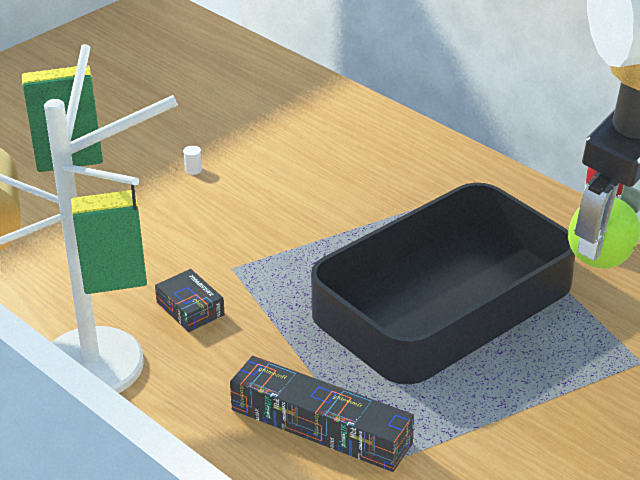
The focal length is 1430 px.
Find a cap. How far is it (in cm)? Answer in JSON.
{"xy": [192, 160], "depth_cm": 180.7}
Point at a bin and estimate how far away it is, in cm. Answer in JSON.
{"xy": [441, 281], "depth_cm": 163.6}
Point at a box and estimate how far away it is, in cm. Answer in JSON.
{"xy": [189, 300], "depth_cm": 157.8}
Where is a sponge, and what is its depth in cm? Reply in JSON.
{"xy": [62, 90], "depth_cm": 142.9}
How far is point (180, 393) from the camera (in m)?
1.498
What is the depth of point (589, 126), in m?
1.982
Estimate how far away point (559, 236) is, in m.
1.624
